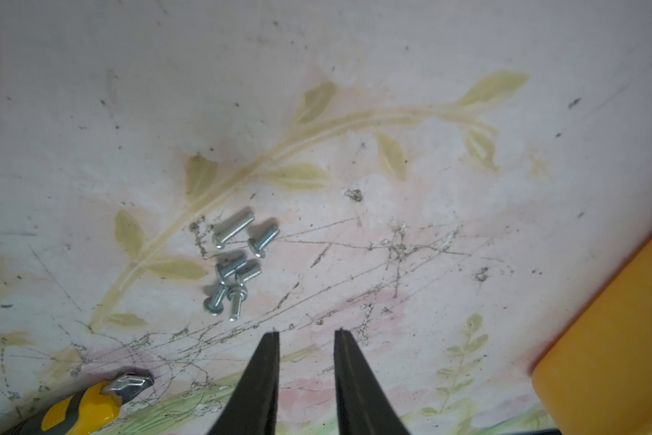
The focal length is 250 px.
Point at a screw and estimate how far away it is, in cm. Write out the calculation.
Position in the image: (222, 237)
Endpoints: (215, 244), (251, 211)
Size in pixels = sqrt((251 - 215)^2 + (244 - 211)^2) = 49 px
Physical size: about 2.5 cm
Distance from the camera = focal length * physical size / size in pixels = 250 * 2.5 / 49 = 12.8 cm
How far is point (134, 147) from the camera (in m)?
0.101
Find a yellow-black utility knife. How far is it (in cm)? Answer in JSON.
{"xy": [82, 413], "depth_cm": 15.9}
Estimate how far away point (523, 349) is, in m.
0.224
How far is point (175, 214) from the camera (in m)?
0.117
